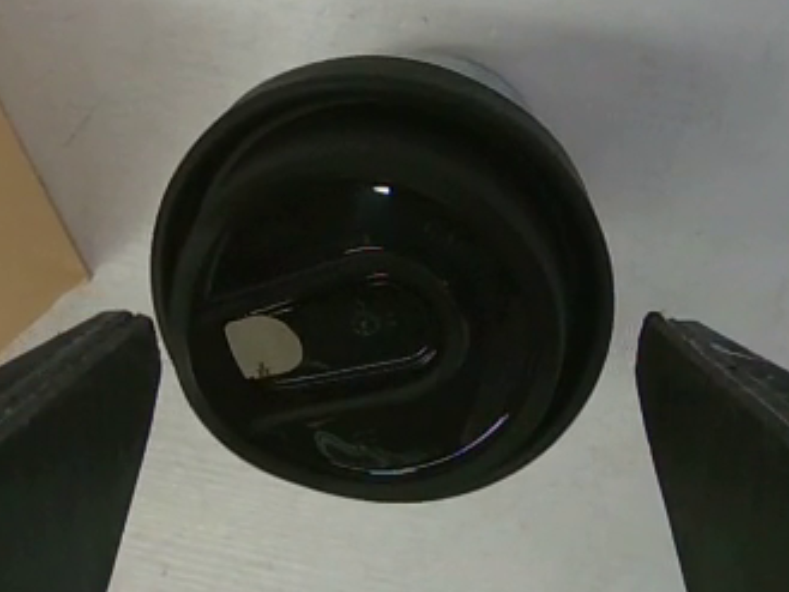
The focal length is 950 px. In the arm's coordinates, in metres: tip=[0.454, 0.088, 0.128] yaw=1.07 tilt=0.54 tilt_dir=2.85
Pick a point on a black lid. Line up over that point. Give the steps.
Black lid: at (384, 267)
Spot straight below the gripper: (390, 257)
Error right in the image ≈ -0.001 m
Error up in the image ≈ -0.003 m
Image right, in the arm's axes = (cos(yaw), sin(yaw)) = (cos(1.07), sin(1.07)) = (0.480, 0.877)
Image up, in the arm's axes = (-sin(yaw), cos(yaw)) = (-0.877, 0.480)
Move = error right × image right + error up × image up = -0.001 × (0.480, 0.877) + (-0.003) × (-0.877, 0.480) = (0.002, -0.002) m
New position = tip + move = (0.454, 0.088) + (0.002, -0.002) = (0.456, 0.086) m
Length of the move = √(0.002² + (-0.002)²) = 0.003 m
Already lined up (within 0.02 m)? 0.003 < 0.02, so yes
